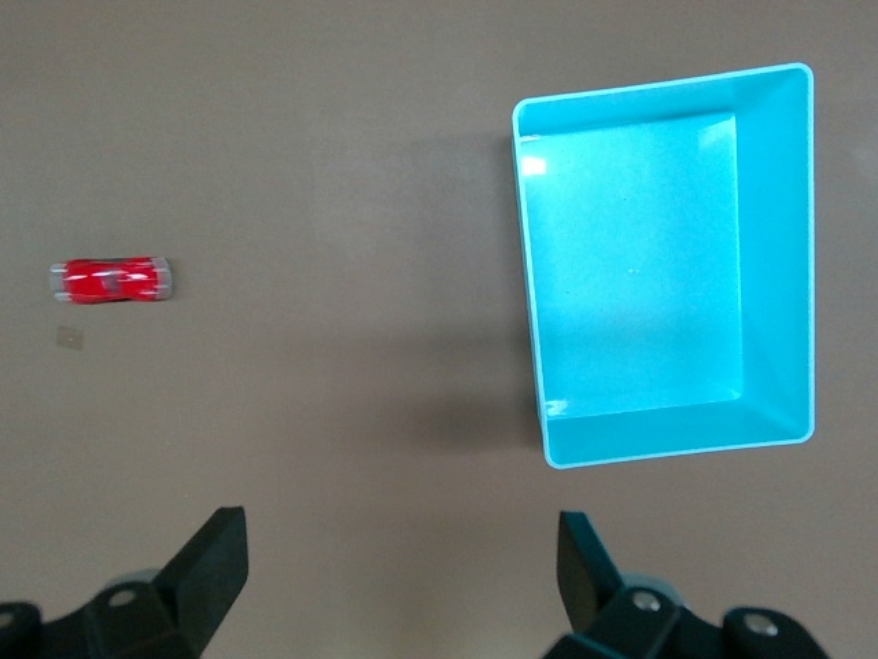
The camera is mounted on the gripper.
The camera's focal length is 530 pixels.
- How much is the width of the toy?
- Roughly 41 mm
